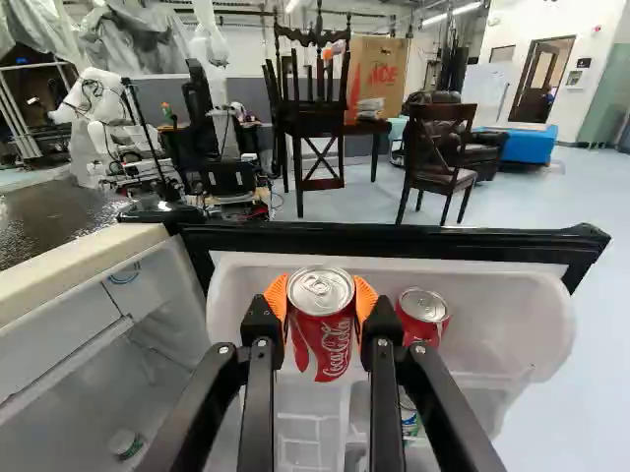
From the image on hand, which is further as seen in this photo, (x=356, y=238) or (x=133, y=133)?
(x=133, y=133)

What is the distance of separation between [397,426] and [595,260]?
302 millimetres

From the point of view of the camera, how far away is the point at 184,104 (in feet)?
9.013

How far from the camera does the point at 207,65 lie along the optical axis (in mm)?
1473

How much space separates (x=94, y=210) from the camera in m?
0.305

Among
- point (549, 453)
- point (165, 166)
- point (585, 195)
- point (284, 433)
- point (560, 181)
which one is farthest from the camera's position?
point (560, 181)

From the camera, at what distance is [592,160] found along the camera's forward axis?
4.142m

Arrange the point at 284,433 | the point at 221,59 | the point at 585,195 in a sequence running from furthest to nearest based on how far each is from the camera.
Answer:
the point at 585,195 > the point at 221,59 > the point at 284,433

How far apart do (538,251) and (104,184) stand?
100.10 inches

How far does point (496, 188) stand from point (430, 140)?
1.764 meters

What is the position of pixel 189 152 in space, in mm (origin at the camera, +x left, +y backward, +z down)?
(1434, -2482, -999)

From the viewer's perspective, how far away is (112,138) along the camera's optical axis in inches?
74.01

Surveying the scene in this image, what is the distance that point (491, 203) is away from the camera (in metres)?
2.423

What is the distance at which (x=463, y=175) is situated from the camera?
1.752m

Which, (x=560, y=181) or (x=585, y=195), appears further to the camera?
(x=560, y=181)

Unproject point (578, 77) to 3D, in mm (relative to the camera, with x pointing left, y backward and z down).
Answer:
(-5159, -4510, -3456)

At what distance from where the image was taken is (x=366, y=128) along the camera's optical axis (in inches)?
91.61

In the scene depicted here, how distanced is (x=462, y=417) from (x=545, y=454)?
1.038 metres

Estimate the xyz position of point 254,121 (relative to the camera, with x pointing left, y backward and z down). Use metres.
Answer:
(0.785, -2.627, -1.408)

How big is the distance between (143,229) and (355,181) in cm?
302.8

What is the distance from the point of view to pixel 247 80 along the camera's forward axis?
2.884 m

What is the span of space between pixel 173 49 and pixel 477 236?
4.353m

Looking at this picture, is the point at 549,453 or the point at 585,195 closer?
the point at 549,453
